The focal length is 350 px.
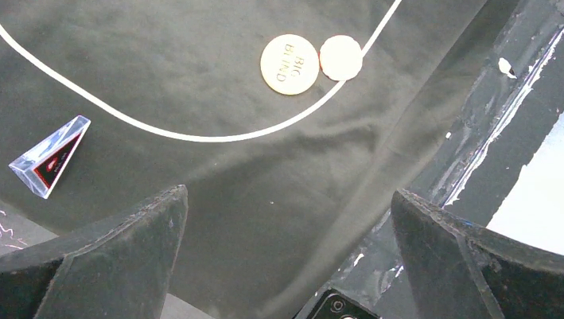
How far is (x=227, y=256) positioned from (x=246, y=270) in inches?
0.86

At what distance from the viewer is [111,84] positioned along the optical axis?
0.28 meters

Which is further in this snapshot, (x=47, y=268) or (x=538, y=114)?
(x=538, y=114)

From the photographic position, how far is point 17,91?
0.27 metres

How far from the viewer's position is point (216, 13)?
28.3cm

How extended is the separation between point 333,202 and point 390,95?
0.11m

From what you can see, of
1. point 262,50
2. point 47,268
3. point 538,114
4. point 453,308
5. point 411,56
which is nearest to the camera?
point 47,268

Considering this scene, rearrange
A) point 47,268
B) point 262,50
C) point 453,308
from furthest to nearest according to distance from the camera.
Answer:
point 262,50 → point 453,308 → point 47,268

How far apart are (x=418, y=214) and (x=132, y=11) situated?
26.5 centimetres

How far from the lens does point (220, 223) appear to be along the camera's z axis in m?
0.30

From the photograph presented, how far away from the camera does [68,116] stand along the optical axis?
0.27 m

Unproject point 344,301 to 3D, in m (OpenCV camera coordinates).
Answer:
(0.061, 0.140, 0.338)

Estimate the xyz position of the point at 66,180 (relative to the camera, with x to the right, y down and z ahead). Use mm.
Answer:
(-173, 17, 280)

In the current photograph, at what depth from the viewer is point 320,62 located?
30.0 centimetres

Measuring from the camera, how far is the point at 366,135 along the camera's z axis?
316 millimetres

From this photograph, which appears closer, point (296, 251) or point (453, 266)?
point (453, 266)

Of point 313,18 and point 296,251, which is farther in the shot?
point 296,251

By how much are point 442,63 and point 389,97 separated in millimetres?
63

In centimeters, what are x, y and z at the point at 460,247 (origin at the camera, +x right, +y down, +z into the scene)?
(4.6, 2.3, 8.8)

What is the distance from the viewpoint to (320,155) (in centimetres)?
31.2

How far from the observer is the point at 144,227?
0.361ft

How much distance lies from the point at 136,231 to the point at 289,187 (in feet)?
0.70

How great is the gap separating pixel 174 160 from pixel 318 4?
0.18 m
